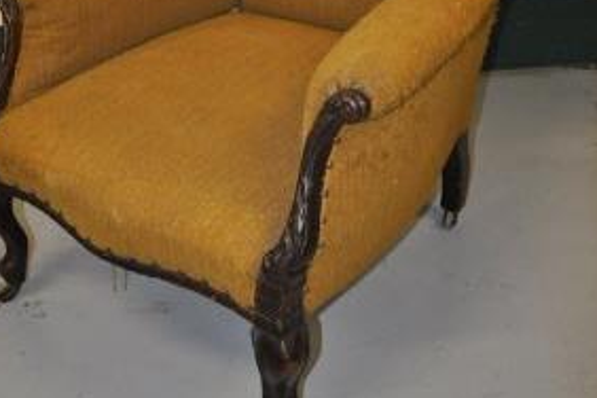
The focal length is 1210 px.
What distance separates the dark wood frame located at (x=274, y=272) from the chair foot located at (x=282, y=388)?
0.21 metres
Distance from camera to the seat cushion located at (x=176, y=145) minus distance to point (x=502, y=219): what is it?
-0.59 metres
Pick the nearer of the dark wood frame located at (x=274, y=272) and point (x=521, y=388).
the dark wood frame located at (x=274, y=272)
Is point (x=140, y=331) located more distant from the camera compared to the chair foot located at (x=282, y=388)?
yep
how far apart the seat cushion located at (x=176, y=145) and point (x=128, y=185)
0.10 metres
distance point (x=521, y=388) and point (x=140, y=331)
0.66 metres
